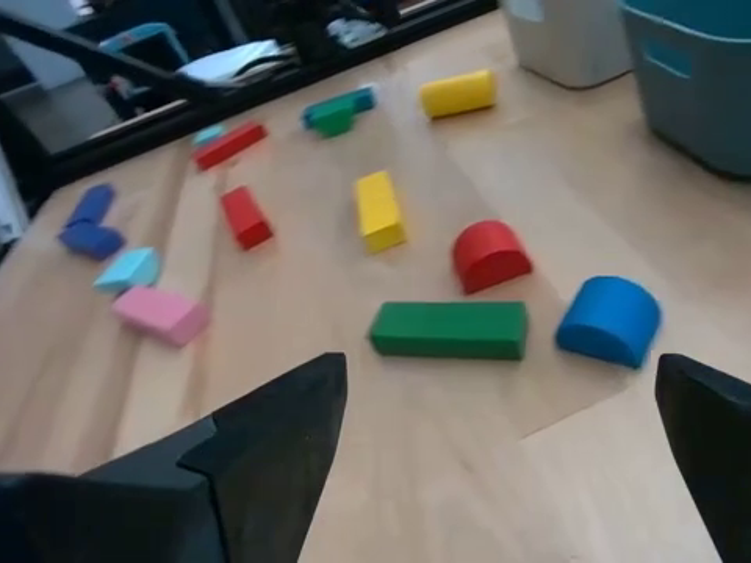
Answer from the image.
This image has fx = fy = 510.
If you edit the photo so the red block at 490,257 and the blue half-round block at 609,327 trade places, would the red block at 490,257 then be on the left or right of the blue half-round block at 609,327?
Right.
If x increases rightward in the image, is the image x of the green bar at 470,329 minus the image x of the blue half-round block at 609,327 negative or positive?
Negative.
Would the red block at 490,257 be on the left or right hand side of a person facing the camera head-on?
Left.
